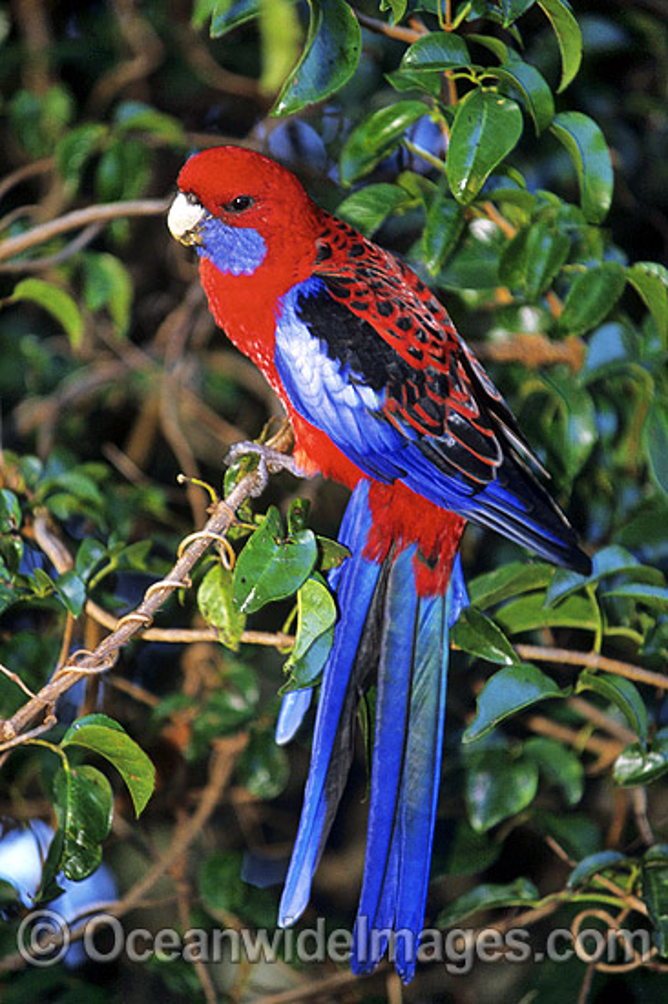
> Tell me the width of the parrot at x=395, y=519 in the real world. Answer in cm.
8.7 centimeters
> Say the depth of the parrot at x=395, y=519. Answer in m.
0.602 meters
